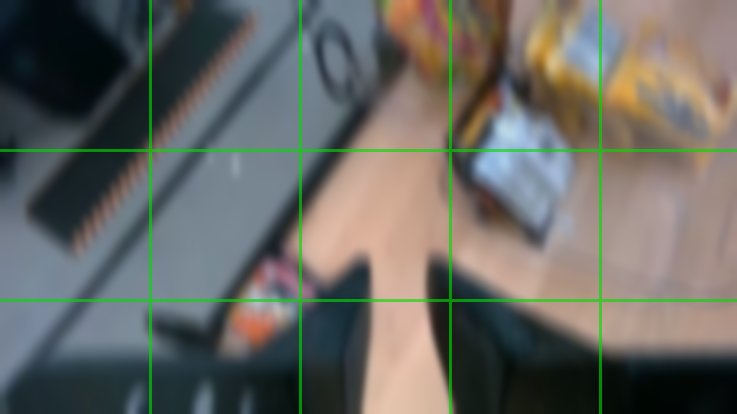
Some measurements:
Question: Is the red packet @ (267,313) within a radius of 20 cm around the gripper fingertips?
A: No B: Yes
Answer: A

